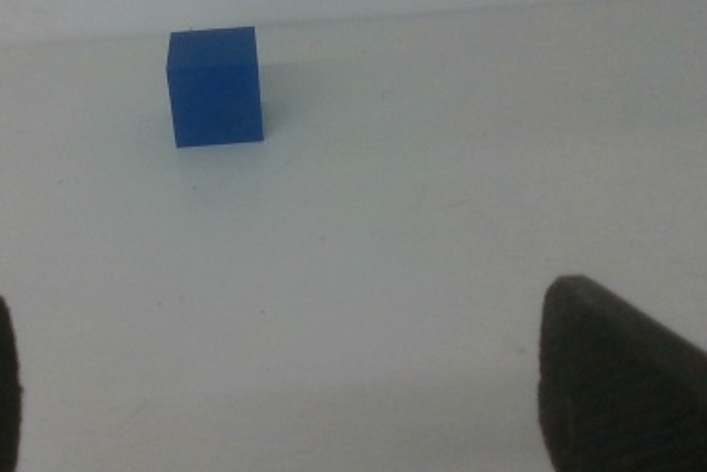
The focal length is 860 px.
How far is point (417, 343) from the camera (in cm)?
34.6
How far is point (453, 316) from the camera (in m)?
0.357
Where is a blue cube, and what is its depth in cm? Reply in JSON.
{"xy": [215, 86], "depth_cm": 47.2}
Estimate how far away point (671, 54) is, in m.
0.552
